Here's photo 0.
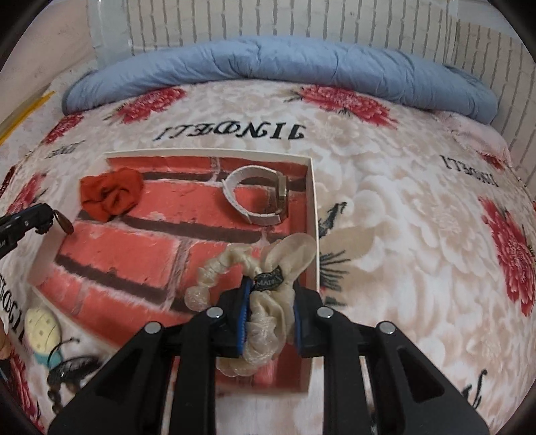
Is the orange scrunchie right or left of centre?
Left
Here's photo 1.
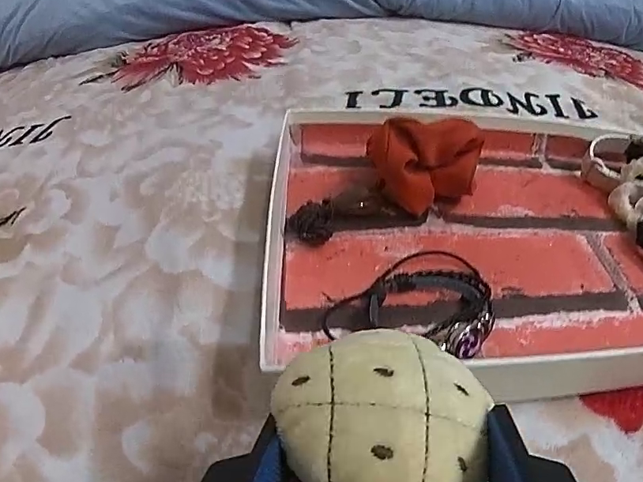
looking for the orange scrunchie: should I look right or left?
Right
